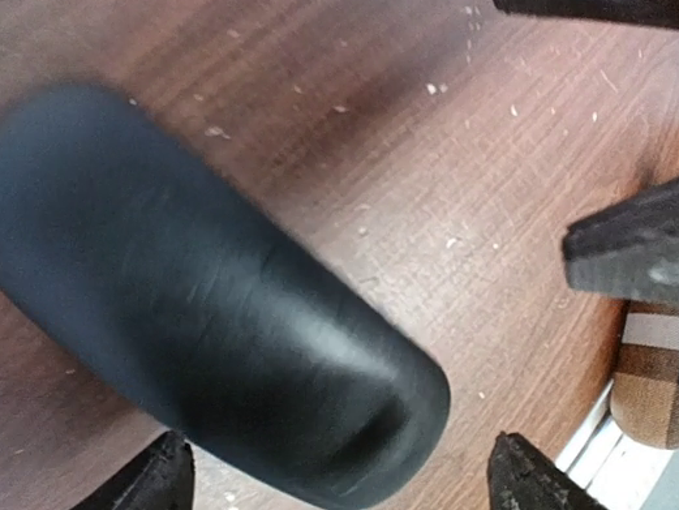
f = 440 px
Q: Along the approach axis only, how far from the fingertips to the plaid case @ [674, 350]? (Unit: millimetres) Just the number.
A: 66
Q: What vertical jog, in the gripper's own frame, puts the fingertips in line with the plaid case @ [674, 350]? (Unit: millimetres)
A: down 33
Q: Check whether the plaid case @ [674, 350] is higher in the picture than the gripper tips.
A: yes
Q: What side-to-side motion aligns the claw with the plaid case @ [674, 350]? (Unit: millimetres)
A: right 162
